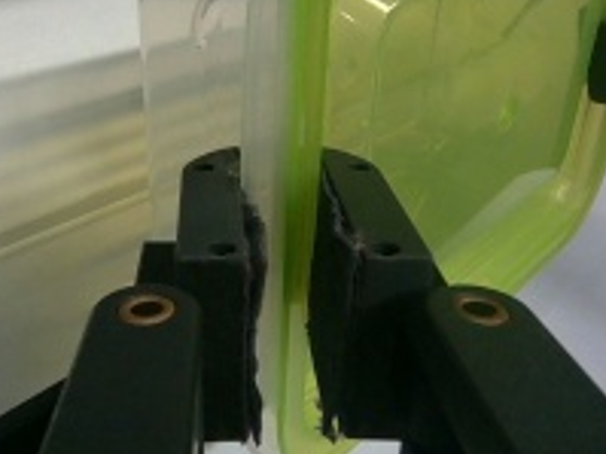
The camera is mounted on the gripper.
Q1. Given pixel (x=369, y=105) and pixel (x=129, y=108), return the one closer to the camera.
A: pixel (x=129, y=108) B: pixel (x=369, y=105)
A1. B

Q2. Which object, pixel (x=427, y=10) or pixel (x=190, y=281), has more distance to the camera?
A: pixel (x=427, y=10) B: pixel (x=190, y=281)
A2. A

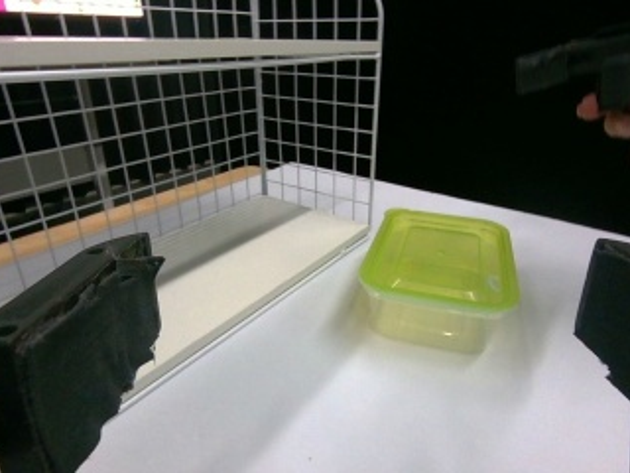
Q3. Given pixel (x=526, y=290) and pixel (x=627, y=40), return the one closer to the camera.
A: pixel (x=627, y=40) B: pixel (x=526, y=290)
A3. A

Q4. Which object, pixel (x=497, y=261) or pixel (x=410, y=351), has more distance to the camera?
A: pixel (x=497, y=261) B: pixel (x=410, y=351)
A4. A

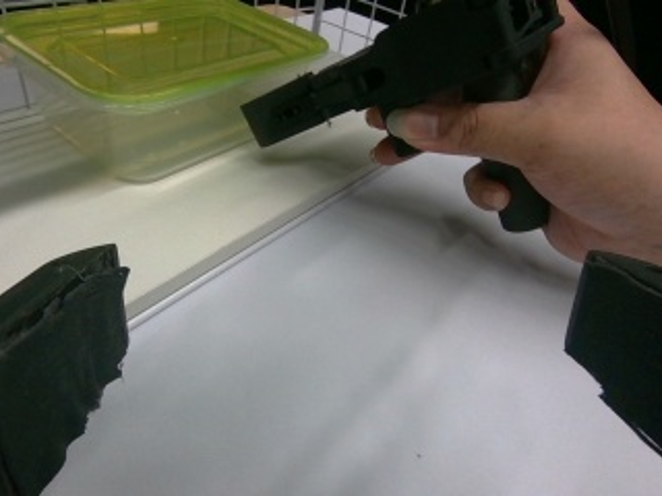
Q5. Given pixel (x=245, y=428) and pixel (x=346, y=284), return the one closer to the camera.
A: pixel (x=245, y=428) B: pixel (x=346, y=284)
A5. A

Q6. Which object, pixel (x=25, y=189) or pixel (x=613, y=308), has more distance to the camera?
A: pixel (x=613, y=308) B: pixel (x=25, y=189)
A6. B

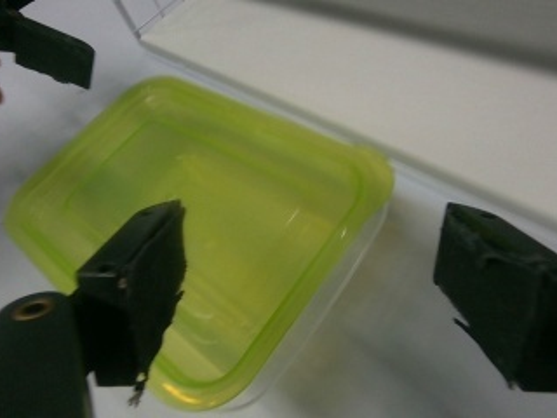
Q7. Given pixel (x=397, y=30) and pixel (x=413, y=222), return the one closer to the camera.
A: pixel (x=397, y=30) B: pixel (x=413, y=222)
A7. B

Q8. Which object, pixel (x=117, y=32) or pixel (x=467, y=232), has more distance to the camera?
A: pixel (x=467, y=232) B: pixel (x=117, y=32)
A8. B

